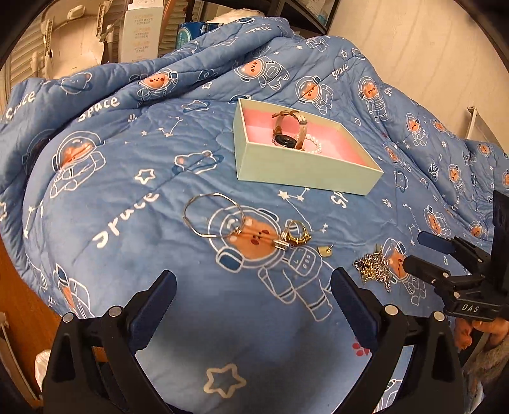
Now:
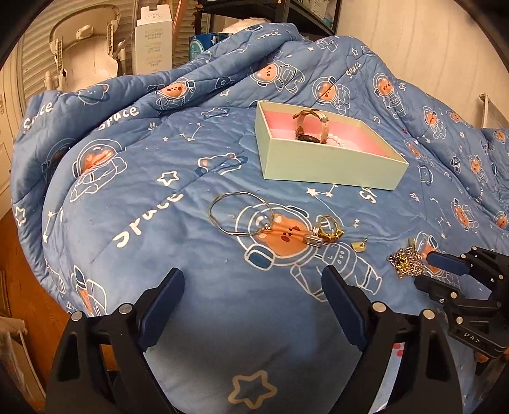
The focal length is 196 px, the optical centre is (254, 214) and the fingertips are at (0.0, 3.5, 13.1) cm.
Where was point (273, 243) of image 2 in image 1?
[243, 246]
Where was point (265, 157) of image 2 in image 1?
[240, 159]
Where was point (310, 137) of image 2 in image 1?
[287, 137]
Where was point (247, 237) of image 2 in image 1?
[218, 239]
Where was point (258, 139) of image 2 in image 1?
[235, 138]
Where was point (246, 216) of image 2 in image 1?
[219, 218]
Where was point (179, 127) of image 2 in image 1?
[158, 121]
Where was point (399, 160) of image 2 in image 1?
[374, 168]
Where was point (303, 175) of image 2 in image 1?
[276, 178]
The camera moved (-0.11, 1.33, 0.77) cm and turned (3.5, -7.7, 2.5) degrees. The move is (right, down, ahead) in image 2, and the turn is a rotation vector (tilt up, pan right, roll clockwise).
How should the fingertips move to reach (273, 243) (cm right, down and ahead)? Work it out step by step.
Same point in image 1: (243, 246)
Lens distortion: small
Corrected for the turn = (243, 246) rotated by (-3.5, 7.7, -2.5) degrees = (271, 258)
Parallax in y = 258 - 243 = 15 px
Pixels from centre = 258 - 214 = 44 px
Depth = (focal length * move down - pixels from centre * move ahead) / parallax = (196 * 1.33 - 44 * 0.77) / 15 = (260.68 - 33.88) / 15 = 226.8 / 15 = 15.1 cm
Right of the camera = (x - centre x) * depth / focal length = (273 - 254) * 15.1 / 196 = 1.5 cm
Down from the camera = (y - centre y) * depth / focal length = (243 - 214) * 15.1 / 196 = 2.2 cm
Offset = (right, down, depth) - fingertips = (1.5, 2.2, 15.1) - (0.0, 3.5, 13.1) = (1.5, -1.3, 2.0) cm
Between the fingers? no
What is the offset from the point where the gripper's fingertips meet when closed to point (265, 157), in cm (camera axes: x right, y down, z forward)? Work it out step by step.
Same point in image 1: (240, 159)
Lens distortion: small
Corrected for the turn = (240, 159) rotated by (-3.5, 7.7, -2.5) degrees = (264, 172)
Parallax in y = 172 - 157 = 15 px
Pixels from centre = 172 - 214 = -42 px
Depth = (focal length * move down - pixels from centre * move ahead) / parallax = (196 * 1.33 - (-42) * 0.77) / 15 = (260.68 - (-32.34)) / 15 = 293.02 / 15 = 19.5 cm
Right of the camera ~ 1.2 cm
Down from the camera ~ -5.9 cm
Offset = (right, down, depth) - fingertips = (1.2, -5.9, 19.5) - (0.0, 3.5, 13.1) = (1.2, -9.4, 6.4) cm
Between the fingers? no
